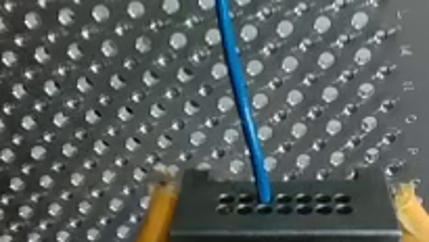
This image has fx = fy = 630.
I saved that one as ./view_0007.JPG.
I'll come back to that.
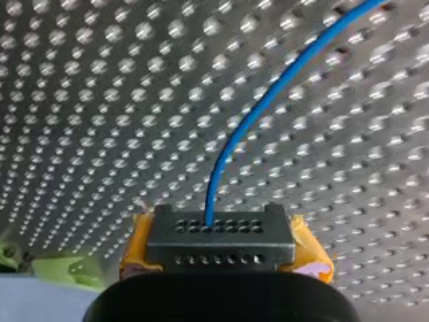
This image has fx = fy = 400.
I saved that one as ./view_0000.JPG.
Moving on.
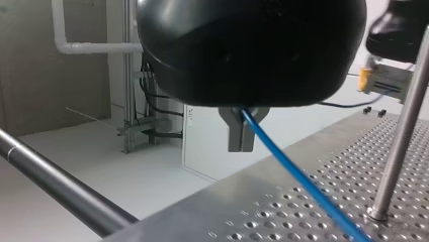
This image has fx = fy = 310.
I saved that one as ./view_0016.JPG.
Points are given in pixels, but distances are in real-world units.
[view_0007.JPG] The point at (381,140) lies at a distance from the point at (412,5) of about 78 millimeters.
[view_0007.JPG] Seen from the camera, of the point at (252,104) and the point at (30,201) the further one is the point at (30,201).
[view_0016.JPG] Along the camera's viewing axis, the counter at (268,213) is 250 millimeters out.
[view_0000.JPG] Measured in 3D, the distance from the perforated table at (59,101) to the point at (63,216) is 145 millimeters.
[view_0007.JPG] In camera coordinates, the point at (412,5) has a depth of 317 millimeters.
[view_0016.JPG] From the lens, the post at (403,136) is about 234 millimeters away.
